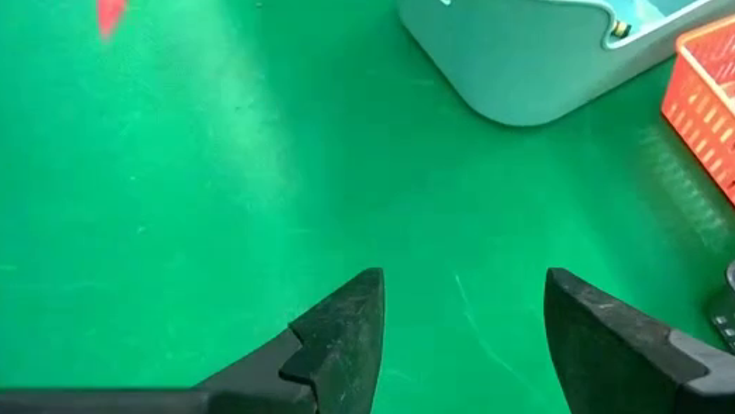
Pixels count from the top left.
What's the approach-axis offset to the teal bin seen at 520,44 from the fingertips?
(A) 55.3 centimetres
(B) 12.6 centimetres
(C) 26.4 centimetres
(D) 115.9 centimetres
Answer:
(B)
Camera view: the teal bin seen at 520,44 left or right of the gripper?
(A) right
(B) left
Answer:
(A)
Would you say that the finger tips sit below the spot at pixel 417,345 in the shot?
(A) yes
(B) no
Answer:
(B)
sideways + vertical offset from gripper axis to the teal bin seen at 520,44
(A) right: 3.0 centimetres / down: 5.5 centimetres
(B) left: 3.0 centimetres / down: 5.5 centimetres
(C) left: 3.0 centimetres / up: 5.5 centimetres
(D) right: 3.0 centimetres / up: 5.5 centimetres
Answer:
(D)
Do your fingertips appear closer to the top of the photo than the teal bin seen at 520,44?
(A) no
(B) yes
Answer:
(A)
